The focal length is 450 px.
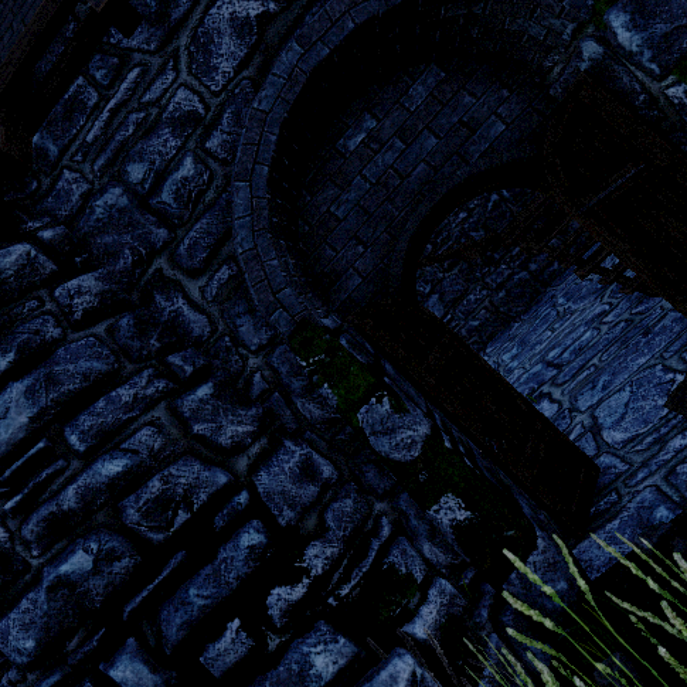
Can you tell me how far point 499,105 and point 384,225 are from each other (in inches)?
58.3

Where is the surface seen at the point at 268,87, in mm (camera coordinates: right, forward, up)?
(-586, 3333, 1970)

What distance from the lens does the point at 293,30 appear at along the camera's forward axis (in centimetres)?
334

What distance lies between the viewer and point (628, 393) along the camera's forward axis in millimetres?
5155

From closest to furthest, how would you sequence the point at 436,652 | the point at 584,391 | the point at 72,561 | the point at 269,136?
1. the point at 72,561
2. the point at 436,652
3. the point at 269,136
4. the point at 584,391

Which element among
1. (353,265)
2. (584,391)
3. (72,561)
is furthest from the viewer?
(584,391)

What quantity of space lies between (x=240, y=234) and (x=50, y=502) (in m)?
2.33

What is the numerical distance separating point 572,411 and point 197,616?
4731 mm

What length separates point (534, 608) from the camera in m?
3.50

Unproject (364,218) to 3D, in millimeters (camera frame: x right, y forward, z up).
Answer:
(189, 4448, 1243)

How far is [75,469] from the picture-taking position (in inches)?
120

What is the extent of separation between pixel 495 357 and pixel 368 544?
7346mm

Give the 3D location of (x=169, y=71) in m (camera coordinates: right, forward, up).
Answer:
(-1.43, 3.48, 2.23)

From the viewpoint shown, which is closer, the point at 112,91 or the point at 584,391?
the point at 112,91

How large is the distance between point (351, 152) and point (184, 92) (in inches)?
64.5

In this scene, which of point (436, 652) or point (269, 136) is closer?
point (436, 652)

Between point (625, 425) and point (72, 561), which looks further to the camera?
point (625, 425)

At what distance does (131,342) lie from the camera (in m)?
3.53

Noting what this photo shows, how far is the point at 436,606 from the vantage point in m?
3.27

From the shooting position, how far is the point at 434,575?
3434mm

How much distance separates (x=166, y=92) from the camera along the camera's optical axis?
351 centimetres

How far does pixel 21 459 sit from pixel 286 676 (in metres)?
2.25

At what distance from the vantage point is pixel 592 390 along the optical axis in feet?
19.0
